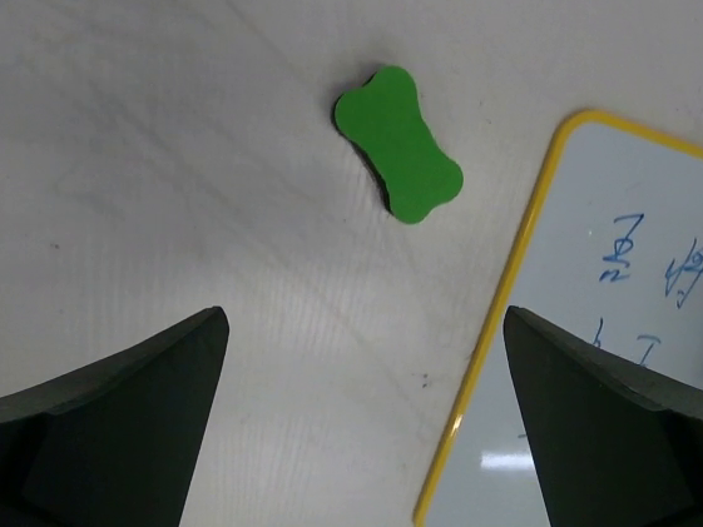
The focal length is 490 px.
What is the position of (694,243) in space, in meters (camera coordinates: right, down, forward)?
(0.224, -0.013, 0.310)

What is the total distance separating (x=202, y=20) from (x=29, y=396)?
0.188m

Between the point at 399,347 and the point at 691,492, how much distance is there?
22.9 cm

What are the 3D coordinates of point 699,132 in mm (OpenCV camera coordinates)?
(210, -79, 286)

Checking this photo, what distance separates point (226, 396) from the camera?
0.277 meters

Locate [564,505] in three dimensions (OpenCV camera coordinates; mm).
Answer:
(46, 52, 103)

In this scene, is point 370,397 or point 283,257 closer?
point 283,257

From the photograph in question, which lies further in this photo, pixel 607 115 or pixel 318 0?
pixel 607 115

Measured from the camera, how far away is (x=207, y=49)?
223 millimetres

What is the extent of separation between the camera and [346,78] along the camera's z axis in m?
0.238

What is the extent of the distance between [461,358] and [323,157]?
0.486 feet

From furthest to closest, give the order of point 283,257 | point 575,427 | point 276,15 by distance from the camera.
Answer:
point 283,257 → point 276,15 → point 575,427

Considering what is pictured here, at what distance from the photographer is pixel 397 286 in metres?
0.277

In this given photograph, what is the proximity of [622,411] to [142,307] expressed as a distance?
23.0 centimetres

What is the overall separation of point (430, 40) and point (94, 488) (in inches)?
9.11

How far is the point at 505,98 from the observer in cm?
25.7

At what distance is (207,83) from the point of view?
0.744ft

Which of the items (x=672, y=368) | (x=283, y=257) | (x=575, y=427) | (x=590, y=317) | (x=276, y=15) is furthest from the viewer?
(x=672, y=368)

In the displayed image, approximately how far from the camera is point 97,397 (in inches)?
3.27

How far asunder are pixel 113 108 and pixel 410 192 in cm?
14.3

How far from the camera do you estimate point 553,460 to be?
109 mm

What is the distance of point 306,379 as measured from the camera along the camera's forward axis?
0.930ft

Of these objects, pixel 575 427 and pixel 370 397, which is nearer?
pixel 575 427
